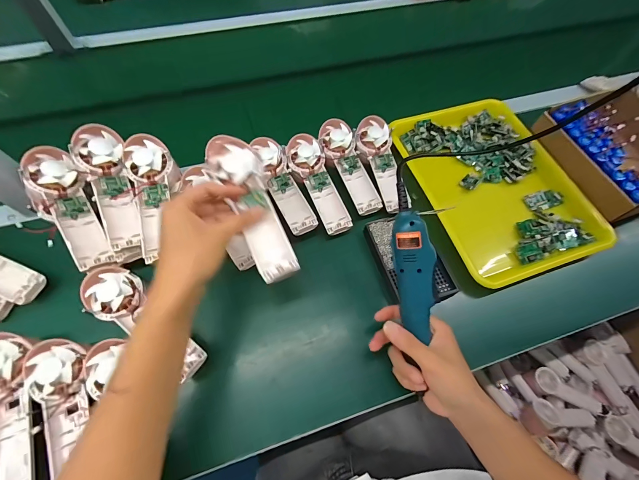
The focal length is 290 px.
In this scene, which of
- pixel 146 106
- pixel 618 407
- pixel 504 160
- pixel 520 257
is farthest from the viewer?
pixel 146 106

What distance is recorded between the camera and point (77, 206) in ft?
1.30

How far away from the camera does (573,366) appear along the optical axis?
0.78 metres

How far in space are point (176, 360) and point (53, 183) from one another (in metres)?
0.32

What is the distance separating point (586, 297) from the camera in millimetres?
587

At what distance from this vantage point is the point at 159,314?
25.4 centimetres

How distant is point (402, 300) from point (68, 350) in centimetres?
38.7

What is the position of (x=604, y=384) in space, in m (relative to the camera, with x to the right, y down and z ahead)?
(0.762, 0.385, 0.764)

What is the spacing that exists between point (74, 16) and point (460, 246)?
103.3 centimetres

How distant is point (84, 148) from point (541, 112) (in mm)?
716

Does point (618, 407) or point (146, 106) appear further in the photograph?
point (146, 106)

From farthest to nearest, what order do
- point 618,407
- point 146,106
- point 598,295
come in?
point 146,106, point 618,407, point 598,295

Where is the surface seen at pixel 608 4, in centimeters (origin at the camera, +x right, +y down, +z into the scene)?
(75.4, -61.5, 74.3)

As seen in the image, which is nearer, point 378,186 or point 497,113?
point 378,186

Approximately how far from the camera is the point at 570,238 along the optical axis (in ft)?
1.46

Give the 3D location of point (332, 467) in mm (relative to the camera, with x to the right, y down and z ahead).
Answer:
(18, 311, 396)

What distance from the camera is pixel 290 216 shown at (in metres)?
0.44

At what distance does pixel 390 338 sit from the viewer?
311 millimetres

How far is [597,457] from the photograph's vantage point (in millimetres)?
695

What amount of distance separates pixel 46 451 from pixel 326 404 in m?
0.30

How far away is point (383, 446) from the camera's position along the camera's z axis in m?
0.43

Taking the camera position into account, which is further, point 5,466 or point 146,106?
point 146,106

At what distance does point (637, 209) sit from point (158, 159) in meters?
0.69
